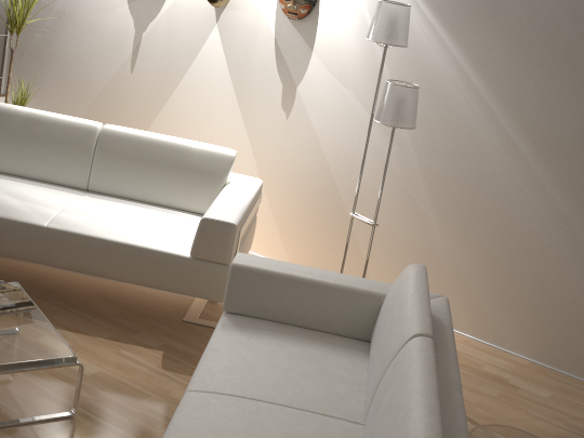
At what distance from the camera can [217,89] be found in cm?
566

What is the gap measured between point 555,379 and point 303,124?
6.26ft

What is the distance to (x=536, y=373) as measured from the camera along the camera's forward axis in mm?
4804

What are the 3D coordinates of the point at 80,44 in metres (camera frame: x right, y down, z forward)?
(-1.40, -1.15, 6.17)

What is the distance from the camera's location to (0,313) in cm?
372

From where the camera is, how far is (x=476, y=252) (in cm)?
499

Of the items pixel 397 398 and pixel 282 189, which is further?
pixel 282 189

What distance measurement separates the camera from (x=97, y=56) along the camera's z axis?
610 centimetres

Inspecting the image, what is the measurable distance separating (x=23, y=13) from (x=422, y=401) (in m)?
4.01

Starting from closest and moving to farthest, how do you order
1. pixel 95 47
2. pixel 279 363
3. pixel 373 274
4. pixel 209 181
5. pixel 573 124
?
1. pixel 279 363
2. pixel 573 124
3. pixel 209 181
4. pixel 373 274
5. pixel 95 47

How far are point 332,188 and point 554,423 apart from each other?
5.79ft

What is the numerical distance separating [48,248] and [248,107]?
1625mm

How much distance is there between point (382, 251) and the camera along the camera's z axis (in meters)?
5.27

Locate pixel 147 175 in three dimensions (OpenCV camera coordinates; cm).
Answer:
(-75, -23, 496)

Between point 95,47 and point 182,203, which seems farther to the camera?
point 95,47

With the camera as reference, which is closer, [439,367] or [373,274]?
[439,367]

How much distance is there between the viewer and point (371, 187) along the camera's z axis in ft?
17.2

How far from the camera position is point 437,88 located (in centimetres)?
494

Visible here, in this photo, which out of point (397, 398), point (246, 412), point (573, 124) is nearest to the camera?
point (397, 398)

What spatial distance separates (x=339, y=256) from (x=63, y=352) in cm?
217

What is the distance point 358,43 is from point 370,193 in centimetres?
83

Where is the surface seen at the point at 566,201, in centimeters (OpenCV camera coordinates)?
(136, -9, 470)

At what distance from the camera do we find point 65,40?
6230 millimetres
